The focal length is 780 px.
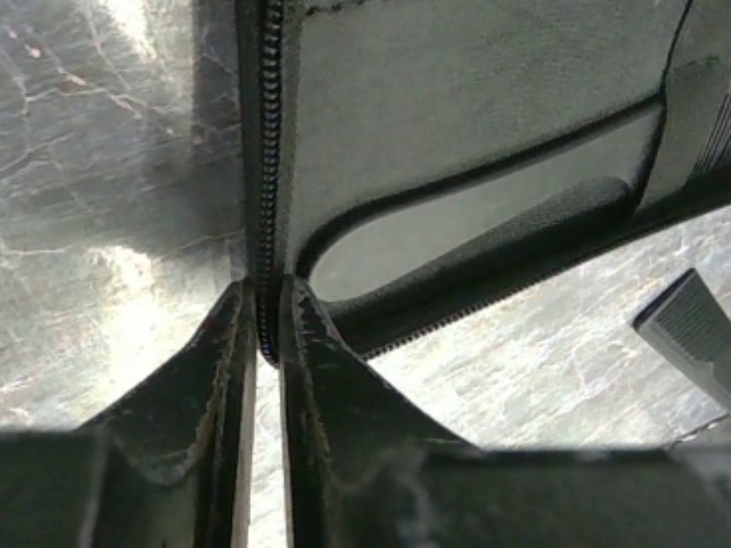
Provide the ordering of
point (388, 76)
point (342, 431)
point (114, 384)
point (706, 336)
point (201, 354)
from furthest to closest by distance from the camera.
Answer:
point (706, 336), point (114, 384), point (388, 76), point (201, 354), point (342, 431)

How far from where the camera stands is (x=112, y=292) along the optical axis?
0.141m

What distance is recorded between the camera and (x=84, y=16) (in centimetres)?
10.3

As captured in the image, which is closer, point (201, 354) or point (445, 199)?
point (201, 354)

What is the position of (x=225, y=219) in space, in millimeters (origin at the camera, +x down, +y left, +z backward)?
(-10, 26, -144)

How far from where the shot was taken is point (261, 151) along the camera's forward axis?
4.95 inches

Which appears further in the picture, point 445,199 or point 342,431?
point 445,199

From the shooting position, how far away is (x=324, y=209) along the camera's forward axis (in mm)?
149

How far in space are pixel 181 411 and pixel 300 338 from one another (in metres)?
0.030

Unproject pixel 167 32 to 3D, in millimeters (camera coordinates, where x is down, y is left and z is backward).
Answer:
(-36, 30, -112)

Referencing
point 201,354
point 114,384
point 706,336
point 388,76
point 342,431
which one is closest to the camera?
point 342,431

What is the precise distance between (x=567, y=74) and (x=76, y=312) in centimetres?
10.6

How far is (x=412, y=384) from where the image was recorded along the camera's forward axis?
0.743 feet

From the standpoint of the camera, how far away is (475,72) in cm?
14.3

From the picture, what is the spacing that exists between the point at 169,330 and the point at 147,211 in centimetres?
3.3

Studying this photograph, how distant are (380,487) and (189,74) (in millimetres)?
93

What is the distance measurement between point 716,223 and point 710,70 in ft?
0.316

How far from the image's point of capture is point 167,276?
146 mm

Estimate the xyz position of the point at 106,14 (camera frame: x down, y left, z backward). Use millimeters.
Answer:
(-37, 37, -105)

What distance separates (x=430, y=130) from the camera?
148 millimetres

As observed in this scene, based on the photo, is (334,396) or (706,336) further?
(706,336)

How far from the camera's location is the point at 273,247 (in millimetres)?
141

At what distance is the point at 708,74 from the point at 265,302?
113 mm
